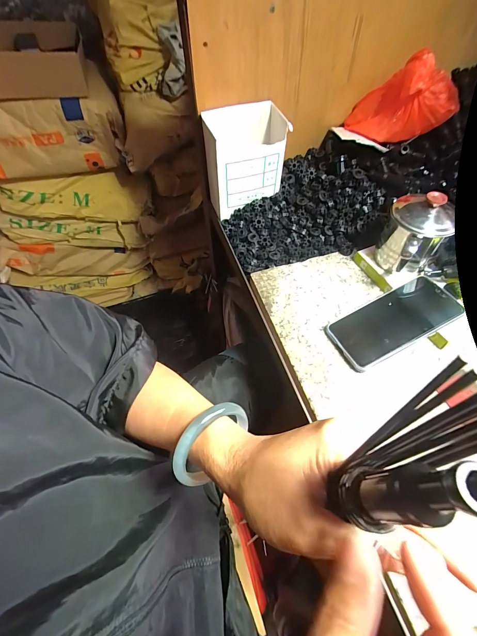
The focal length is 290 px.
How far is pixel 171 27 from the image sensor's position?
682mm

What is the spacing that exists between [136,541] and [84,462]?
0.074 metres

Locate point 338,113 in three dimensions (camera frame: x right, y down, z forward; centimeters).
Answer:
(17.7, -36.3, 50.8)

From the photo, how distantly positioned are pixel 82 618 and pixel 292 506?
5.41 inches

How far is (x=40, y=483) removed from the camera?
0.169 meters

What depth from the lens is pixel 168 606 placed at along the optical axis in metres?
0.258

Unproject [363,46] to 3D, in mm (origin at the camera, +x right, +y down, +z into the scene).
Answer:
(191, -414, 437)

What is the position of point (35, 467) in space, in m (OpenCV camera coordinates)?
(-0.119, 0.088, 0.167)

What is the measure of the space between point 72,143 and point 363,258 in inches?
32.85

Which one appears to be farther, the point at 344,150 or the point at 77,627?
the point at 344,150

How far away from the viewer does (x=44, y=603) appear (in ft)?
0.504

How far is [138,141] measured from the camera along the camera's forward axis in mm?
784

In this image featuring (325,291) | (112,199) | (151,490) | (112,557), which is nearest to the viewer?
(112,557)

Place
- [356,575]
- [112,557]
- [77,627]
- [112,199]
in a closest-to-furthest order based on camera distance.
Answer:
[356,575], [77,627], [112,557], [112,199]

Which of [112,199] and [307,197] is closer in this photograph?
[307,197]

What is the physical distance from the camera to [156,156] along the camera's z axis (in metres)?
0.830

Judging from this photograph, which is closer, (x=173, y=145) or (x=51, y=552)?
(x=51, y=552)

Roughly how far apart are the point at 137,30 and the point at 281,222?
0.649 m

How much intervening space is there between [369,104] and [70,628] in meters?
0.688

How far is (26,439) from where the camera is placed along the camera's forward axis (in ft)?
0.548

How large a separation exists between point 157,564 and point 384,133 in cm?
65.7

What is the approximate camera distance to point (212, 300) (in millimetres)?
914

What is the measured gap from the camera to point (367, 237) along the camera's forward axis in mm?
451
